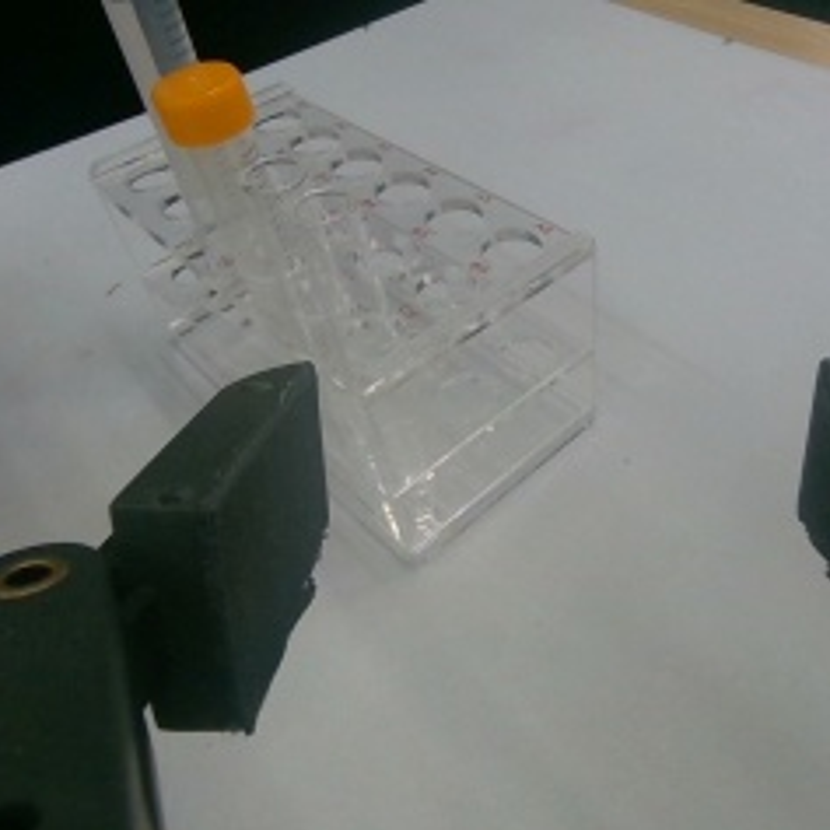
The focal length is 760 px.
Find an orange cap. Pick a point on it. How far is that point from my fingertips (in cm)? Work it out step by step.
Where the fingertips would meet: at (570, 464), depth ≈ 11.2 cm
Orange cap: at (204, 106), depth ≈ 16.8 cm
Ahead = object depth - fingertip depth = 16.8 - 11.2 = 5.6 cm
Right of the fingertips ≈ -7.6 cm
Down from the fingertips ≈ -7.6 cm
Straight-line distance = √(ahead² + right² + down²) = √(5.6² + (-7.6)² + (-7.6)²) = 12.1 cm
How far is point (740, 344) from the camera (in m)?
0.276
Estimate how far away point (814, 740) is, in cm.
18.2
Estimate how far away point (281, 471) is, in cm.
8.5
